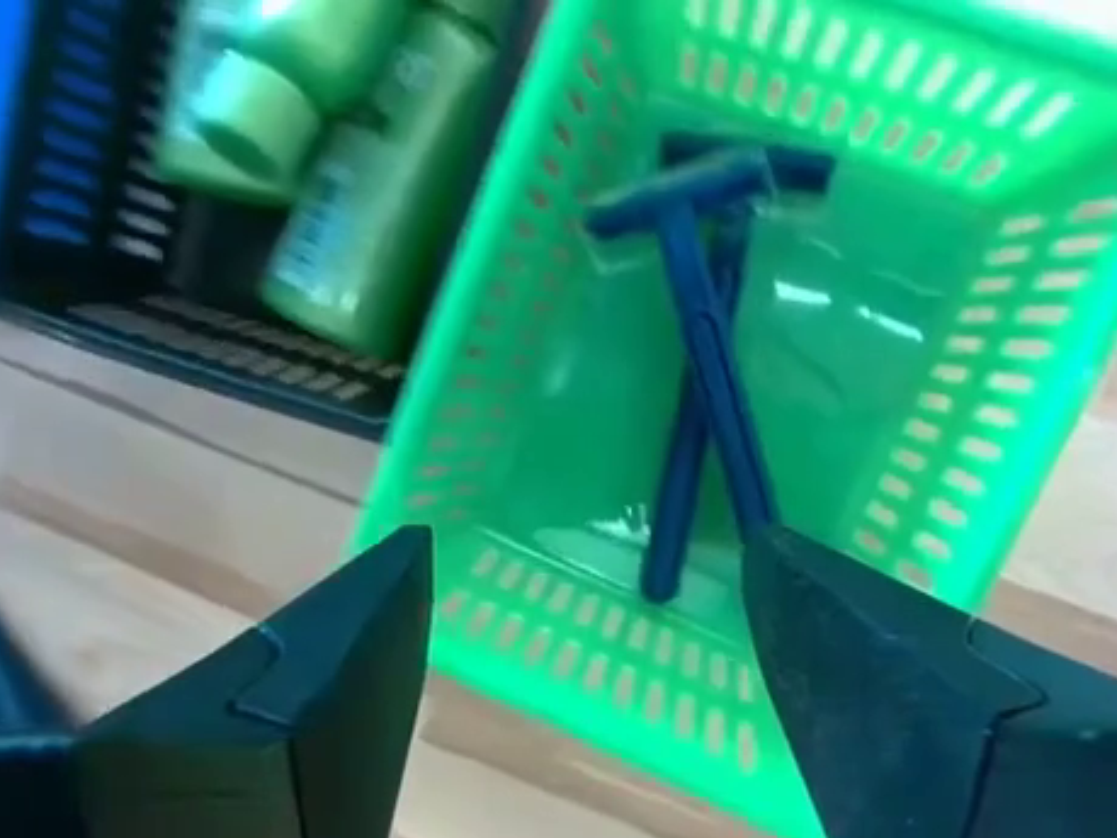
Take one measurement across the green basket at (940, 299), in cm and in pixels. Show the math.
Actual span ~ 10.8 cm
Edges: (477, 208), (1041, 481)
Span in pixels = sqrt((1041 - 477)**2 + (481 - 208)**2) = 627 px
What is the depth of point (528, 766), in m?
0.22
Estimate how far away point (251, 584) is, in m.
0.23
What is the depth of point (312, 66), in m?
0.16
